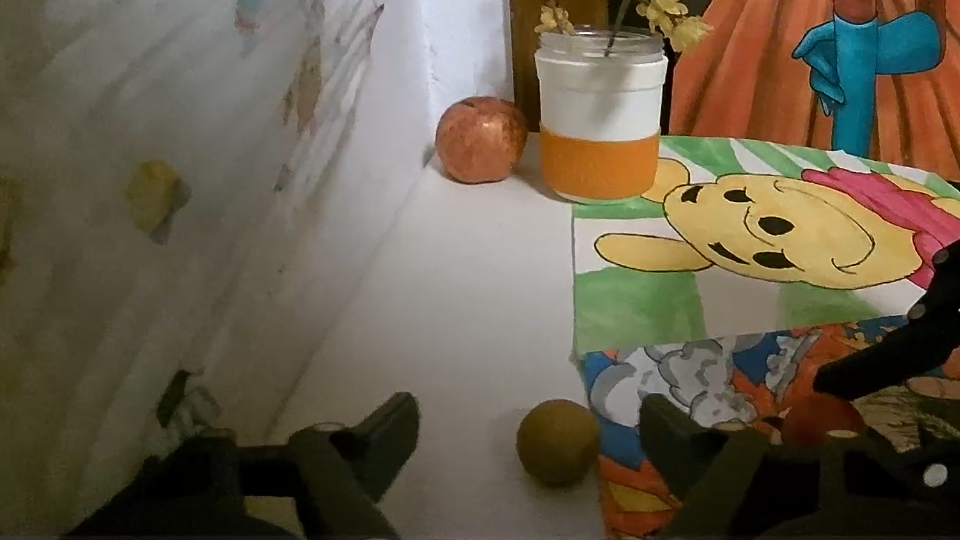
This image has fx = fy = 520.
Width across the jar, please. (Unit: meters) 0.075 m
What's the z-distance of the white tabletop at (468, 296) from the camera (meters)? 0.244 m
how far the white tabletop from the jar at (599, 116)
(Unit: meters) 0.132 m
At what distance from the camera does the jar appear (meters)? 0.289 m
